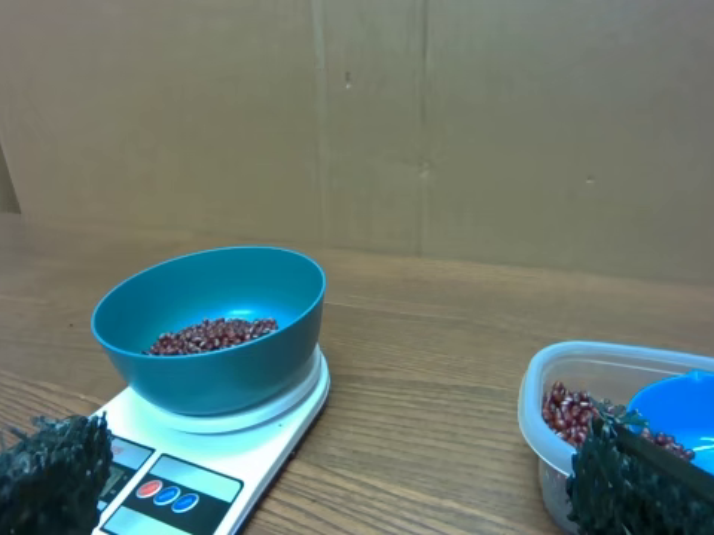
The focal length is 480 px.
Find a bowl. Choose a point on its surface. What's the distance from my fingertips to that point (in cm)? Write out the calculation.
Where the fingertips would meet: at (347, 442), depth ≈ 9.5 cm
Bowl: at (249, 283), depth ≈ 43.4 cm
Ahead = object depth - fingertip depth = 43.4 - 9.5 = 33.9 cm
Right of the fingertips ≈ -8.9 cm
Down from the fingertips ≈ -1.9 cm
Distance = √(ahead² + right² + down²) = √(33.9² + (-8.9)² + (-1.9)²) = 35.1 cm
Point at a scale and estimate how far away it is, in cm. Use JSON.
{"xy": [198, 465], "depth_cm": 31.1}
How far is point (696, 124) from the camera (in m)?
0.49
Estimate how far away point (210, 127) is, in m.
0.71
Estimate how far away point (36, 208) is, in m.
0.94
